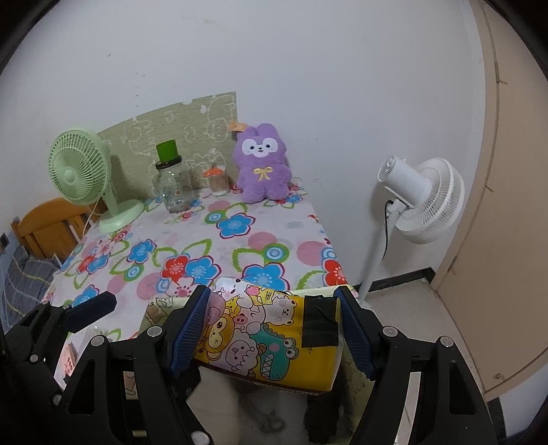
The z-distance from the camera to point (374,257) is 72.4 centimetres.
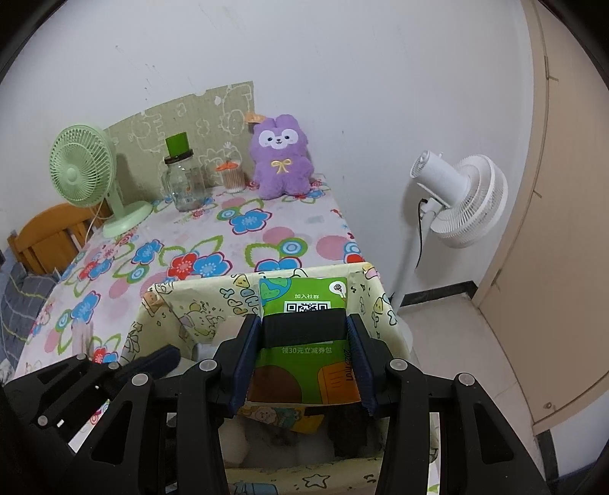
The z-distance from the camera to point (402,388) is 6.3 centimetres.
